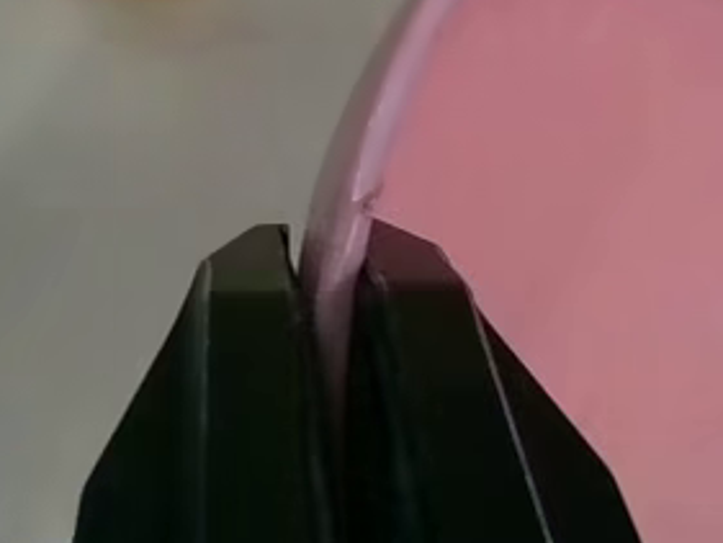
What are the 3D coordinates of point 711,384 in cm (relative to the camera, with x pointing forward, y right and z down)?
(14.9, 4.8, 1.5)

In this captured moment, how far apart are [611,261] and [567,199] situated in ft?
0.039

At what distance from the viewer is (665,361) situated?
14.5 centimetres

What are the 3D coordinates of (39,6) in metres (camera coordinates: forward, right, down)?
(0.210, -0.069, -0.057)

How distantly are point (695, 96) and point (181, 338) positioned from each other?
0.092 meters

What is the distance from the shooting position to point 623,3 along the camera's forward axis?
0.414 feet

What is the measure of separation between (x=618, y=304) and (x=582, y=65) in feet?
0.110

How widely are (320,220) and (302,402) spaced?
19mm

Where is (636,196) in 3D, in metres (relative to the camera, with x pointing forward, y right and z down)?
(0.139, 0.036, -0.010)

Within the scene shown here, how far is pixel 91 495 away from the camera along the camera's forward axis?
2.58 inches

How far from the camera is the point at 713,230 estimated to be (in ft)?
0.477

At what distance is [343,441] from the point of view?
83 mm

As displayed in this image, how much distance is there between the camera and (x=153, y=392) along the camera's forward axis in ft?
0.232

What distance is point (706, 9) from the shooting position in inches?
5.25

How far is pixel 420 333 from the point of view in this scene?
0.243ft

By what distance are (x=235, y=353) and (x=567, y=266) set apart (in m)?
0.075

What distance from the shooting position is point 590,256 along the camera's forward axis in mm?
137

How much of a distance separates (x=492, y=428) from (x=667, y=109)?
0.082m
